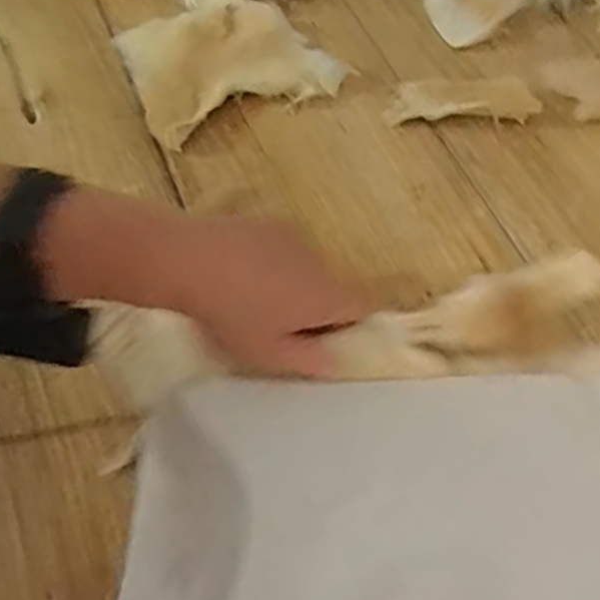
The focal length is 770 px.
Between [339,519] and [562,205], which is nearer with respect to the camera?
[339,519]

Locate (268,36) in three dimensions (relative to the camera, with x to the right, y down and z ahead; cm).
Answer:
(-2.8, -23.6, 67.2)

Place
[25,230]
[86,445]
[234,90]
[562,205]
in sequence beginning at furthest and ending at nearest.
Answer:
[234,90] → [562,205] → [86,445] → [25,230]

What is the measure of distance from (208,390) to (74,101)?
0.312 metres

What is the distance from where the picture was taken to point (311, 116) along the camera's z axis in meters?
0.635

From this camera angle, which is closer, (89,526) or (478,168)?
(89,526)

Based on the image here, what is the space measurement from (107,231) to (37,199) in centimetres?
3.9

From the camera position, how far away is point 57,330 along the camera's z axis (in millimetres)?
447

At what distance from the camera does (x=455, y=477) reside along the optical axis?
1.541 ft

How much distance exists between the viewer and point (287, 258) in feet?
1.541

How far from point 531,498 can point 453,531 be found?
0.050 m

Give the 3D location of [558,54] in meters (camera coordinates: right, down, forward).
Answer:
(0.225, -0.213, 0.642)

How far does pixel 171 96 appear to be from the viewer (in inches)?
25.31

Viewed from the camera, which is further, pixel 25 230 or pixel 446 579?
pixel 446 579

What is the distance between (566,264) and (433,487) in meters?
0.189

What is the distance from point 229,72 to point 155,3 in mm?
134

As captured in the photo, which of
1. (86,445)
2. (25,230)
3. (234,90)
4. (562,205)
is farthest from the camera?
(234,90)

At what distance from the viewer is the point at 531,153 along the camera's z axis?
60.3cm

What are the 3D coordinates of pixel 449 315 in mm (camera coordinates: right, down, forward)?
(99, 9, 511)

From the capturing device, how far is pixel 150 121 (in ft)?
2.098

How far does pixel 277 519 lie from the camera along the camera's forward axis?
471mm

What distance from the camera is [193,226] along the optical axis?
43.9 centimetres

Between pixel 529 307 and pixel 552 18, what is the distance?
29.9 cm
